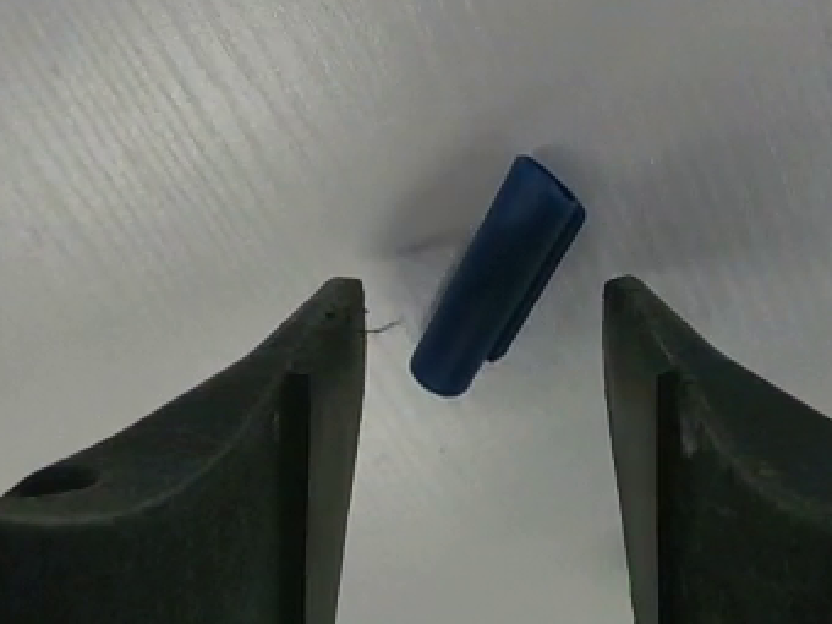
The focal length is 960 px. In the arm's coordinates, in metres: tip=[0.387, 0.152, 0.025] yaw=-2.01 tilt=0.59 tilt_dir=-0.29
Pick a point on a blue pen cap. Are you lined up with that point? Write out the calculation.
Blue pen cap: at (532, 221)
Going straight down, the gripper lands at: (485, 291)
Offset right in the picture ≈ 0.007 m
Offset up in the picture ≈ 0.012 m
Picture right, in the arm's axes = (cos(yaw), sin(yaw)) = (cos(-2.01), sin(-2.01)) = (-0.425, -0.905)
Picture up, in the arm's axes = (-sin(yaw), cos(yaw)) = (0.905, -0.425)
Move = offset right × picture right + offset up × picture up = 0.007 × (-0.425, -0.905) + 0.012 × (0.905, -0.425) = (0.008, -0.011) m
New position = tip + move = (0.387, 0.152) + (0.008, -0.011) = (0.395, 0.141) m
Distance to move = √(0.008² + (-0.011)²) = 0.014 m
Lined up (within 0.02 m)? 0.014 < 0.02, so yes
